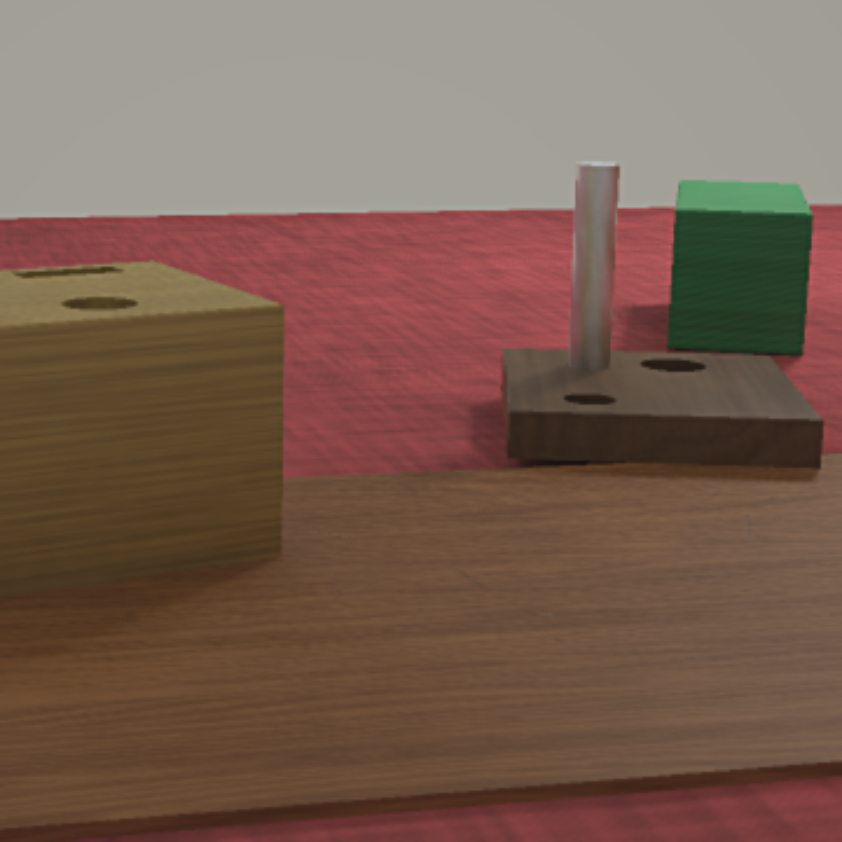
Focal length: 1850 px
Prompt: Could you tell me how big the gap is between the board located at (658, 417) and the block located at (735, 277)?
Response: about 9.1 centimetres

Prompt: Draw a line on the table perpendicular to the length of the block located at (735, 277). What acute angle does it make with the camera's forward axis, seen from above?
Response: about 82 deg

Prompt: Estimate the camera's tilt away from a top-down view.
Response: about 77 deg

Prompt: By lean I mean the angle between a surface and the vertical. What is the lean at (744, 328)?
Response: about 0 deg

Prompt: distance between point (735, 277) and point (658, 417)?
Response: about 19.5 centimetres

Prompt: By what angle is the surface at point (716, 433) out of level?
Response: about 90 deg

